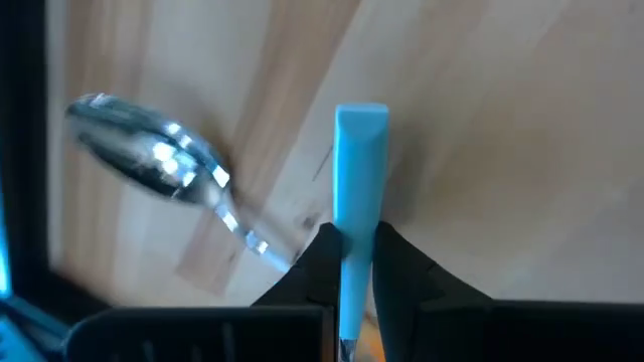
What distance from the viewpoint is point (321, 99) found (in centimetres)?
9.3

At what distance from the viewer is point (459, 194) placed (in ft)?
0.312

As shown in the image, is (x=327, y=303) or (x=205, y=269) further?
(x=205, y=269)

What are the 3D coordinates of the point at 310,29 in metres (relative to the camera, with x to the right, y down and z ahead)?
(-0.004, -0.041, 0.086)

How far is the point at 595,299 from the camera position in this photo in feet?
0.323

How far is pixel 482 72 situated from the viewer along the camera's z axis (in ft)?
0.264

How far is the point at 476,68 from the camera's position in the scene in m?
0.080

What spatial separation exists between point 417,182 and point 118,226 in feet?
0.407

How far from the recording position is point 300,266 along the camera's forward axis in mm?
73

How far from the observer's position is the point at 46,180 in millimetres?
137

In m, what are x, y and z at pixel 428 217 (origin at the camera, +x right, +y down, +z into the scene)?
(0.032, 0.010, 0.101)

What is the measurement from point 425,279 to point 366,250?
0.103 ft

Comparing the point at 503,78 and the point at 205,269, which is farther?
the point at 205,269

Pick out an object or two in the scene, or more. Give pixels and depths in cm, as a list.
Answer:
- silver spoon [152,162]: 9.8 cm
- light-blue spoon handle [361,151]: 8.0 cm

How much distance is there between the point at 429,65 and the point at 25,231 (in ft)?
0.606

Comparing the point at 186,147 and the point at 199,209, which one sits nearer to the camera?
the point at 186,147

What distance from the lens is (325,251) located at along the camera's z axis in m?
0.082

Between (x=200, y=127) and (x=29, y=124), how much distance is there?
0.073 meters
